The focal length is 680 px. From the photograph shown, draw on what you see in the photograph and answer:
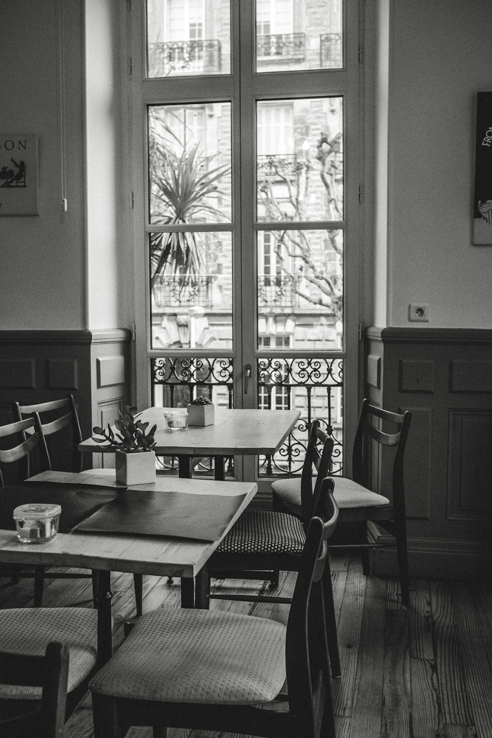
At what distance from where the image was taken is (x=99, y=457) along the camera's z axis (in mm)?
3832

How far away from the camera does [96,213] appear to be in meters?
3.78

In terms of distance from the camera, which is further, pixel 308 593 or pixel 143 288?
pixel 143 288

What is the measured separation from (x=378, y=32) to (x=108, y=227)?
182cm

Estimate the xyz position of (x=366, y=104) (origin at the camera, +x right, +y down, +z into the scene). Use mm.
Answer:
(664, -1461, 3775)

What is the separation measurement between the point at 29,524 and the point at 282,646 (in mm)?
630

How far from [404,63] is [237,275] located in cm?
141

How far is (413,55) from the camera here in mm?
3391

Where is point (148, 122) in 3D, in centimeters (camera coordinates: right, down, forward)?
(-57, -145, 402)

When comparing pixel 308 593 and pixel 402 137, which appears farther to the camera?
pixel 402 137

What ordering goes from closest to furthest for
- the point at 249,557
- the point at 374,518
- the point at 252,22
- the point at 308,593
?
the point at 308,593, the point at 249,557, the point at 374,518, the point at 252,22

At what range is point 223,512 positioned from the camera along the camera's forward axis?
1.71m

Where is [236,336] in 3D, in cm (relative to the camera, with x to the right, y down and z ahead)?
(-5, -19, 398)

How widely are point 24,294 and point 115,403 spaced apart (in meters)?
0.80

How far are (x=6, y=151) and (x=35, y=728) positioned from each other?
3.49 meters

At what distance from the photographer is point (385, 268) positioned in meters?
3.49

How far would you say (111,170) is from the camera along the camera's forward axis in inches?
156

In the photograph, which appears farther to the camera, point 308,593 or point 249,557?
point 249,557

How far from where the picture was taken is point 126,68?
3.98m

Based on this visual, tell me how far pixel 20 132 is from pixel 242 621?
3063 millimetres

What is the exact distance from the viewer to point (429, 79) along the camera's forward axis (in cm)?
339

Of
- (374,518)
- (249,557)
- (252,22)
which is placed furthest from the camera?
(252,22)

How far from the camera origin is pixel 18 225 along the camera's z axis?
12.3 feet
